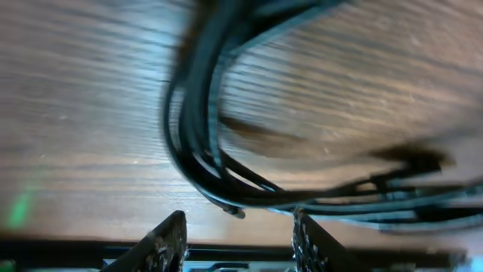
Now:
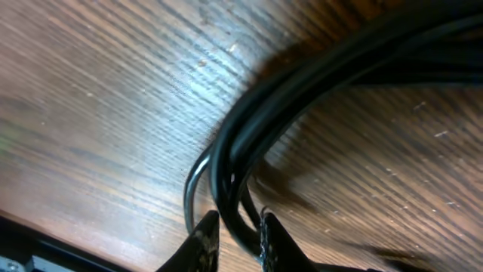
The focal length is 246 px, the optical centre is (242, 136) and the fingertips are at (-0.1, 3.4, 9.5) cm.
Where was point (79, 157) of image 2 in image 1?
[90, 171]
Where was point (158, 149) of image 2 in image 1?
[146, 138]
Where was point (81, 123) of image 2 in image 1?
[72, 144]
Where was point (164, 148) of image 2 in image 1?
[151, 136]
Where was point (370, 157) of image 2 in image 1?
[326, 70]
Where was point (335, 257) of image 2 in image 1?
[345, 171]
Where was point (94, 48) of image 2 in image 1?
[40, 77]
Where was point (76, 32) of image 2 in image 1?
[17, 70]
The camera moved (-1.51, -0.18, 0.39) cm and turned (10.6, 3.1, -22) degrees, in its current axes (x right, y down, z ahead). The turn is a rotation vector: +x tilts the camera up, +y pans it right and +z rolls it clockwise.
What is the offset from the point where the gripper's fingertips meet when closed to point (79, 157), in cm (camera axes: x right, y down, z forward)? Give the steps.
In image 1: (90, 171)
Lens distortion: small
Corrected for the turn = (90, 171) rotated by (-10.6, -3.1, 22) degrees = (56, 153)
Shift in x = 56 - 79 = -23 px
Pixels from centre = 56 - 242 = -186 px
Depth = (focal length * move right - pixels from centre * move ahead) / shift = (246 * (-1.51) - (-186) * 0.39) / (-23) = (-371.46 - (-72.54)) / (-23) = -298.92 / (-23) = 13.0 cm
Right of the camera = (x - centre x) * depth / focal length = (79 - 242) * 13.0 / 246 = -8.6 cm
Down from the camera = (y - centre y) * depth / focal length = (157 - 136) * 13.0 / 246 = 1.1 cm
From the fingertips = (right, down, depth) - fingertips = (-8.6, 1.1, 13.0) - (-0.1, 3.4, 9.5) = (-8.5, -2.3, 3.5) cm
Between the fingers? no
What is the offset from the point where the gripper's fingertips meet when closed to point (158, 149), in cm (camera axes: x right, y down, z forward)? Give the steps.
In image 1: (146, 138)
Lens distortion: small
Corrected for the turn = (146, 138) rotated by (-10.6, -3.1, 22) degrees = (128, 143)
Shift in x = 128 - 158 = -30 px
Pixels from centre = 128 - 242 = -114 px
Depth = (focal length * move right - pixels from centre * move ahead) / shift = (246 * (-1.51) - (-114) * 0.39) / (-30) = (-371.46 - (-44.46)) / (-30) = -327 / (-30) = 10.9 cm
Right of the camera = (x - centre x) * depth / focal length = (158 - 242) * 10.9 / 246 = -3.7 cm
Down from the camera = (y - centre y) * depth / focal length = (149 - 136) * 10.9 / 246 = 0.6 cm
From the fingertips = (right, down, depth) - fingertips = (-3.7, 0.6, 10.9) - (-0.1, 3.4, 9.5) = (-3.6, -2.8, 1.4) cm
Between the fingers? no
